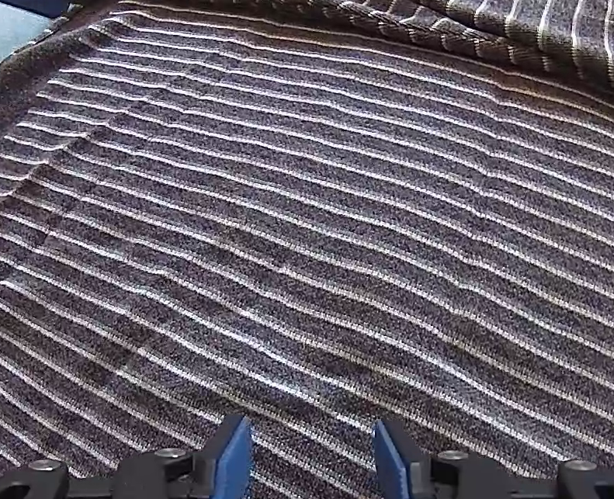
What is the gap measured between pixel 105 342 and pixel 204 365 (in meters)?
0.04

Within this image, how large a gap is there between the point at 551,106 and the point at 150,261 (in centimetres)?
17.9

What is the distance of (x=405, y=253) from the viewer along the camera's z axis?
20.3cm

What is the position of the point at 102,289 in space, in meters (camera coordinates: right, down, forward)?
(-0.080, 0.015, 0.218)

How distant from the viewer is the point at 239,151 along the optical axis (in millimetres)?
242

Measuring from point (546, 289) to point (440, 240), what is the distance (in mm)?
42

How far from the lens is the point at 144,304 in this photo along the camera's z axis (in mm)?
209

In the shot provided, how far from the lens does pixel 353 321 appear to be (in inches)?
7.61

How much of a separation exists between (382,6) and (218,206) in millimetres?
137

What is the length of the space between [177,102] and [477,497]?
0.23 m

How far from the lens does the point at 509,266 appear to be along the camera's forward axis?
19.5cm

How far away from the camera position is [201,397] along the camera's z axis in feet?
0.61

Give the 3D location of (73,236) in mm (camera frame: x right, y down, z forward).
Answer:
(-100, -7, 234)

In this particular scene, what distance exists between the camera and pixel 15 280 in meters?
0.23

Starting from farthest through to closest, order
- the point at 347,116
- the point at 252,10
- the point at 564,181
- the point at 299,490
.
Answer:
the point at 252,10, the point at 347,116, the point at 564,181, the point at 299,490

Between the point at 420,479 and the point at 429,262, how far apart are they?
114mm

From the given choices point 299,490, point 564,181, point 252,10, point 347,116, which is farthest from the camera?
point 252,10

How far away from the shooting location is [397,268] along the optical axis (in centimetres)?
20.0

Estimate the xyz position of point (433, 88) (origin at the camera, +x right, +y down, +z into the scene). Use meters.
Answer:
(0.055, -0.072, 0.245)

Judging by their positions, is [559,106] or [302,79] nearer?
[559,106]

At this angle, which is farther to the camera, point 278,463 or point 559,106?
point 559,106

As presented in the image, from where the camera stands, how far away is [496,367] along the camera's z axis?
0.18m

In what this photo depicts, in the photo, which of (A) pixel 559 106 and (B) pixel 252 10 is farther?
(B) pixel 252 10
